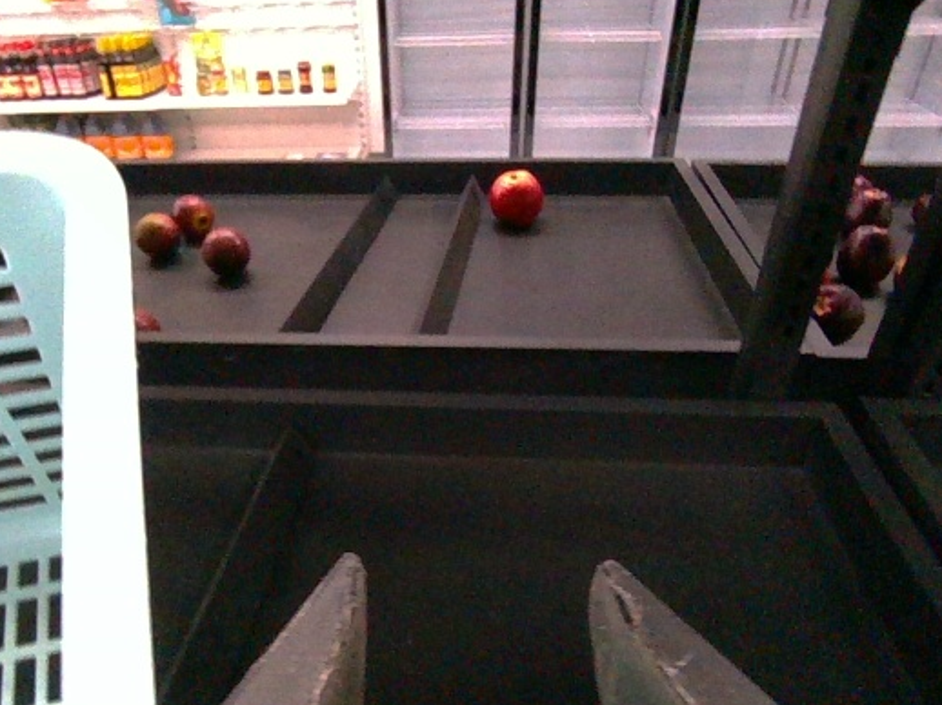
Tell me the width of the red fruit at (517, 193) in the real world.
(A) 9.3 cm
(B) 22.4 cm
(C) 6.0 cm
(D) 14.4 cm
A
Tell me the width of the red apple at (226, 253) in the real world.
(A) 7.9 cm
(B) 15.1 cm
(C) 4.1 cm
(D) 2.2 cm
A
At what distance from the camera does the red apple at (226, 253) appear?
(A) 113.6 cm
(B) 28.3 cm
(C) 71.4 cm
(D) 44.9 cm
A
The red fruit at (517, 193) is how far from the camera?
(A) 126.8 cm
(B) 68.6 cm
A
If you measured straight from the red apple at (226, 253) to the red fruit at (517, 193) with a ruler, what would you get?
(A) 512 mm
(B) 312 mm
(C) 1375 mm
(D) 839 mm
A
